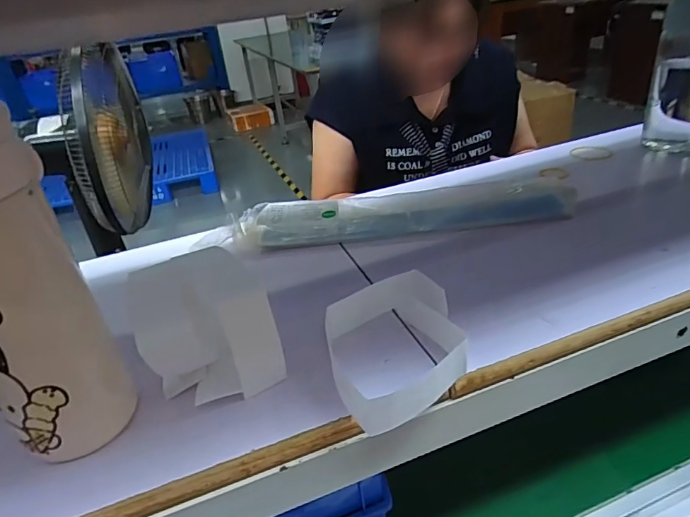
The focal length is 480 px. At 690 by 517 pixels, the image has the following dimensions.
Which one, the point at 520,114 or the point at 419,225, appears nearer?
the point at 419,225

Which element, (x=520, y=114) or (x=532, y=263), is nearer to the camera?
(x=532, y=263)

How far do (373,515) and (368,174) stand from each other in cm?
65.3

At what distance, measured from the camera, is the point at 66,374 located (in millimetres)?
254

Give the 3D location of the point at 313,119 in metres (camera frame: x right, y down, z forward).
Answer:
(-0.062, -0.277, 0.962)

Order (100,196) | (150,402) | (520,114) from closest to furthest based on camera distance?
(150,402) → (100,196) → (520,114)

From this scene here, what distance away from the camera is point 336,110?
0.92 m

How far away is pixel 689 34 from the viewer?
0.50 meters

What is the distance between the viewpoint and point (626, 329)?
1.065ft

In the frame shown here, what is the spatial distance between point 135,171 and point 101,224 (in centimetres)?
14.1

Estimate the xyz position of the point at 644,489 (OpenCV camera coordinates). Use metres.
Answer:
(0.285, 0.219, 0.457)

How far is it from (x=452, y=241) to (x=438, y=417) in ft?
0.53

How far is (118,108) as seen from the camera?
38.83 inches

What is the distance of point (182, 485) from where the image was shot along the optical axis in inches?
10.11

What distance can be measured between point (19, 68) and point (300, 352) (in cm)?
94.5

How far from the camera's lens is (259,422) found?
298 millimetres

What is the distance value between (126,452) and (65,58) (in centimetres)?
83.8

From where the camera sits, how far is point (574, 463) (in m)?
0.50

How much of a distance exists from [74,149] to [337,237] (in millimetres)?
689

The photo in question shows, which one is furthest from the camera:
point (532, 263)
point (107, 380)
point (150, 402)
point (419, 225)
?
point (419, 225)

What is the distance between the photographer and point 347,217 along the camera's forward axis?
477 millimetres

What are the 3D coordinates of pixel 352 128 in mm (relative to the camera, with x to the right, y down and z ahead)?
(15, -248, 919)
